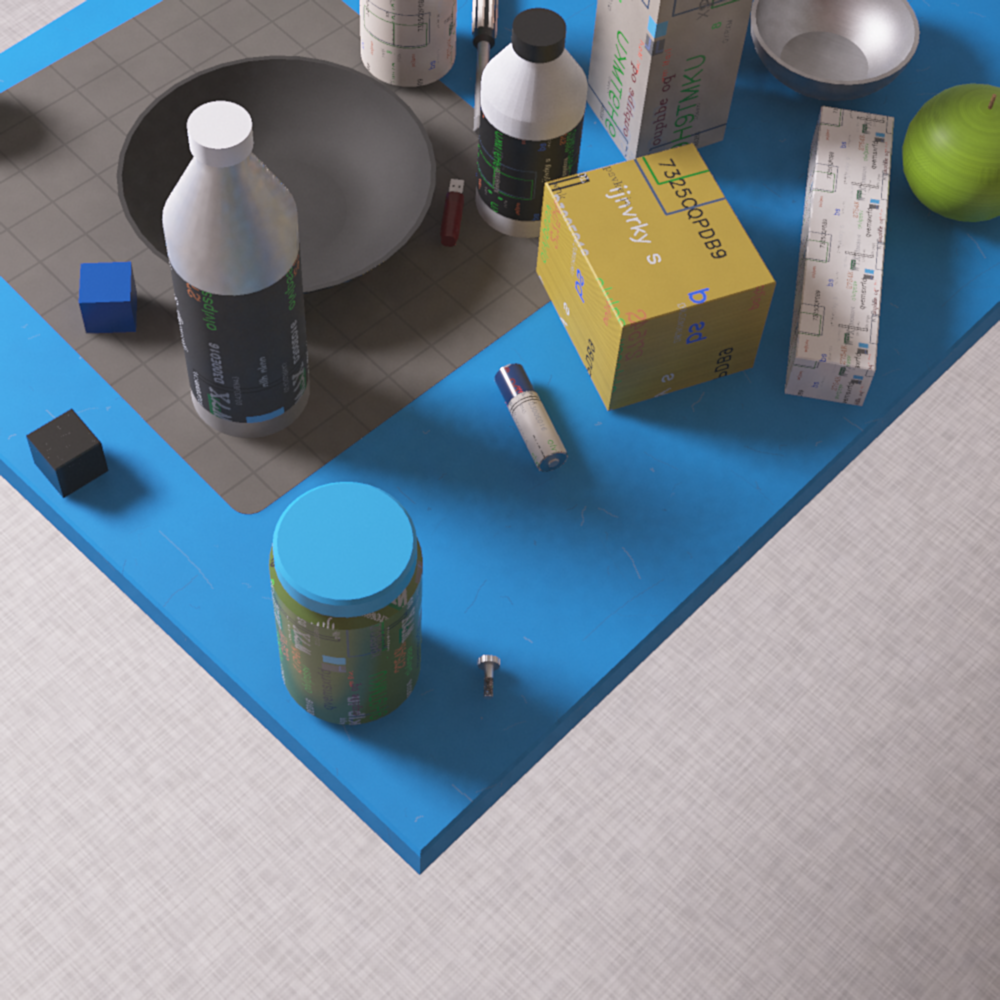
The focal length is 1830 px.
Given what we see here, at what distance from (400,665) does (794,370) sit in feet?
0.990

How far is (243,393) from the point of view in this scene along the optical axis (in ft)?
3.244

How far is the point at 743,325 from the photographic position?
1.024 m

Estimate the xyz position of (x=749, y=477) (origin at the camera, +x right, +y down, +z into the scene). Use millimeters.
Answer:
(140, -13, 1028)

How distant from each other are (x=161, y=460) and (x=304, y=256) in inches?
6.36

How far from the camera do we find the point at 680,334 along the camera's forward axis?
1.007 metres

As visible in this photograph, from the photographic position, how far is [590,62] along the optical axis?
1148 millimetres

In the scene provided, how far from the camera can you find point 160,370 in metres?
1.047

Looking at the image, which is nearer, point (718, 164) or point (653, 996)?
point (718, 164)

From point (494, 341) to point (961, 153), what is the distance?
29.8 cm

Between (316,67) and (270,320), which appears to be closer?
(270,320)

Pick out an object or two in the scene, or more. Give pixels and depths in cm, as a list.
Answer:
- bottle (237,280): 90.8 cm
- box (652,275): 99.9 cm

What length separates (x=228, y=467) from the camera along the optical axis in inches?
39.93

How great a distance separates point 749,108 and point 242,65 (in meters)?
0.325

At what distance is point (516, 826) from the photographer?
1.893 metres

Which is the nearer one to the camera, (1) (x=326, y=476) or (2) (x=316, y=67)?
(1) (x=326, y=476)

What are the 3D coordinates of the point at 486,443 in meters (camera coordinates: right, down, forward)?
(-0.008, -0.032, 1.032)

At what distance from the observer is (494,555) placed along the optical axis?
993 millimetres
